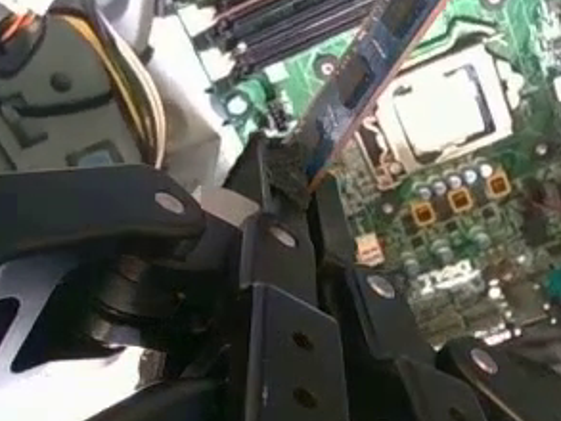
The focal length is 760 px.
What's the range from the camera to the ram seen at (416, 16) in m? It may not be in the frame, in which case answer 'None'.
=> About 0.146 m.
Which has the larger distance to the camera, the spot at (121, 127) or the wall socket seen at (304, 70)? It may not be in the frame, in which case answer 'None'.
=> None
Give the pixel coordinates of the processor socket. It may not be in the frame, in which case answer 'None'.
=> (445, 113)
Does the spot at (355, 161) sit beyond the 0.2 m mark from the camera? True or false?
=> True.
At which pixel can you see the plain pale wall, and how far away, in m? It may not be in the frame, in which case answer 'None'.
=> None
